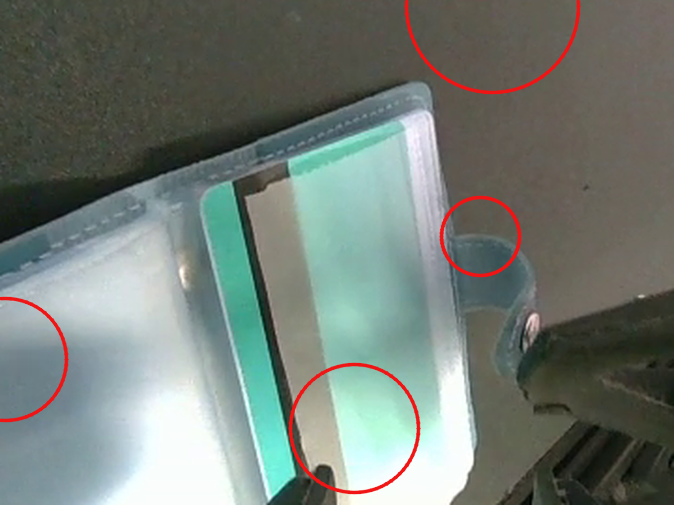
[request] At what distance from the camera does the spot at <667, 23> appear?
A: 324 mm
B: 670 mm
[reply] A
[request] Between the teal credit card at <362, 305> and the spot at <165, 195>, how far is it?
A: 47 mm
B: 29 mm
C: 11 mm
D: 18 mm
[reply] A
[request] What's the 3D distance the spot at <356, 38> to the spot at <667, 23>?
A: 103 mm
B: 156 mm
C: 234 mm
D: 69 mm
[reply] C
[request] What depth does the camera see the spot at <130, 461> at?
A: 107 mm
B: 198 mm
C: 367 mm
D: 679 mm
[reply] A
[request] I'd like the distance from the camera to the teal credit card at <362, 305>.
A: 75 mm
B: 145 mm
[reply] B
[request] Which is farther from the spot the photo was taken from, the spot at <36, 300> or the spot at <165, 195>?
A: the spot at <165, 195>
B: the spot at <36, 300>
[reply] A
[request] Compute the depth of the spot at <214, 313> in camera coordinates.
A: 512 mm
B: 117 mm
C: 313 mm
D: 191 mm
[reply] B
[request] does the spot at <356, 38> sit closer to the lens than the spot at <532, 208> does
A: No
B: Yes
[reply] B
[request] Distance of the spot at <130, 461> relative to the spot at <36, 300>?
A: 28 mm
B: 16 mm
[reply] A
